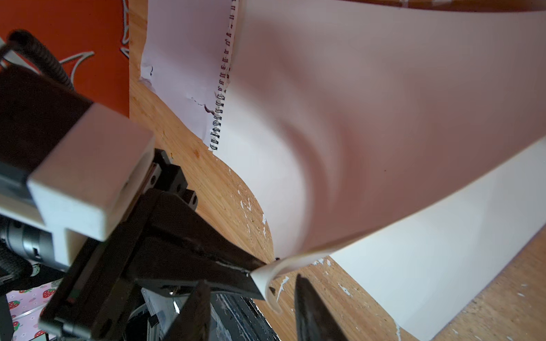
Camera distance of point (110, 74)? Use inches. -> I'd estimate 22 in.
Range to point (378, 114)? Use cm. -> It's about 18 cm away.
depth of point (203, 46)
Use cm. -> 31 cm, roughly.
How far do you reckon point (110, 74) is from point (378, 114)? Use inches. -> Roughly 25 in.
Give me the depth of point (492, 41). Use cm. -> Its depth is about 14 cm.
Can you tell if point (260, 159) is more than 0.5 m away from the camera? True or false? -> false
